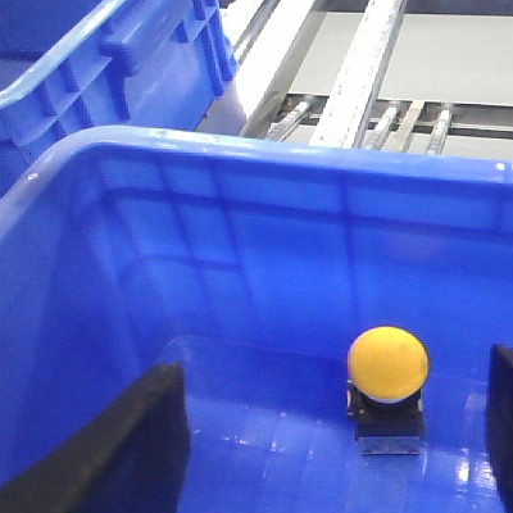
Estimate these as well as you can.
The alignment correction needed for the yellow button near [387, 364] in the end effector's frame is 27 millimeters to the right and 88 millimeters down.
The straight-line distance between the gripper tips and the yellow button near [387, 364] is 177 millimeters.
